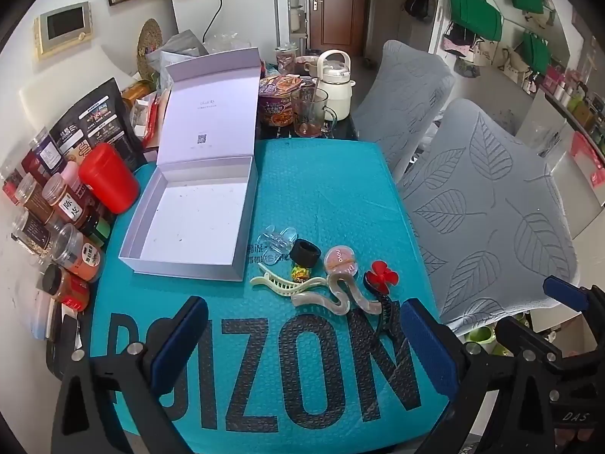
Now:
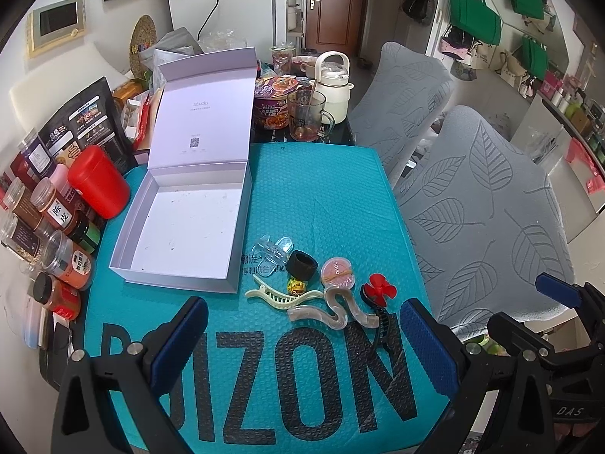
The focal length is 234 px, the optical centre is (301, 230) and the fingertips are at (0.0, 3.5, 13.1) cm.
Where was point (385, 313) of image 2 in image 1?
[388, 300]
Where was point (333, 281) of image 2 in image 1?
[336, 269]
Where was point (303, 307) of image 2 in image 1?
[306, 293]
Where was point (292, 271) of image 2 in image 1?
[296, 258]
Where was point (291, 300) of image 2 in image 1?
[295, 286]
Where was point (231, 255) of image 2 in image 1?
[237, 245]
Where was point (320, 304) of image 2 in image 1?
[323, 291]
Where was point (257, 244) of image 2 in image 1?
[263, 234]
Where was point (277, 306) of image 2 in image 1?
[281, 292]
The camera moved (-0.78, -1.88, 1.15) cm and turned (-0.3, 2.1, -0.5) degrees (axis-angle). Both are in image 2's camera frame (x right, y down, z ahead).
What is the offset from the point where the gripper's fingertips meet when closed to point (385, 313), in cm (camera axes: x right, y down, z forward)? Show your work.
Match in image 1: (388, 300)
Lens distortion: too large to triangulate
Estimated depth: about 30.9 cm
Right of the camera: about 12.2 cm
Down from the camera: about 12.1 cm
From the fingertips = (right, down, depth) - fingertips = (12.2, 12.1, 30.9) - (0.0, 3.5, 13.1) = (12.2, 8.6, 17.8) cm
Between the fingers? no
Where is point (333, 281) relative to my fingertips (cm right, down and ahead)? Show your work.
Match in image 1: (336, 269)
Lens distortion: too large to triangulate
Estimated depth: about 33.9 cm
Right of the camera: about 4.8 cm
Down from the camera: about 7.6 cm
From the fingertips = (right, down, depth) - fingertips = (4.8, 7.6, 33.9) - (0.0, 3.5, 13.1) = (4.8, 4.1, 20.8) cm
Between the fingers? no
